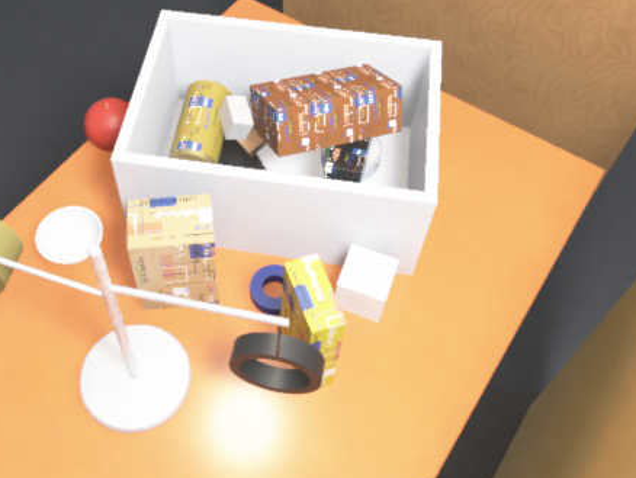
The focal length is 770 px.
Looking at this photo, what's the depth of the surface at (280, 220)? roughly 95.8 cm
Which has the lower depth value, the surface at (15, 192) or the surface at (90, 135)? the surface at (90, 135)
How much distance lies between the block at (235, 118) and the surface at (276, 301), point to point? roughly 24.1 cm
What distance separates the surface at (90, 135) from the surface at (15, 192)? roughly 105.7 cm
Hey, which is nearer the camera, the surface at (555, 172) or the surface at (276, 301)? the surface at (276, 301)
